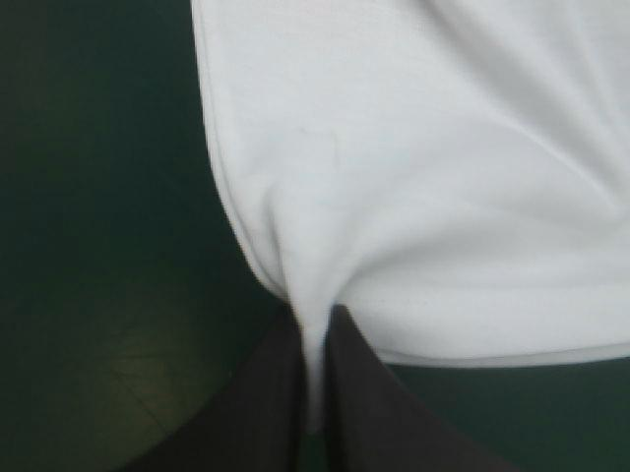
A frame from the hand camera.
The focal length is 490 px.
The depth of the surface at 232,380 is 3.3 in.
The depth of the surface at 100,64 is 7.9 in.
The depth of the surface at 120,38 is 7.9 in.
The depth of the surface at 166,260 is 7.7 in.
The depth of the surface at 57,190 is 7.9 in.
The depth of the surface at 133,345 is 7.7 in.
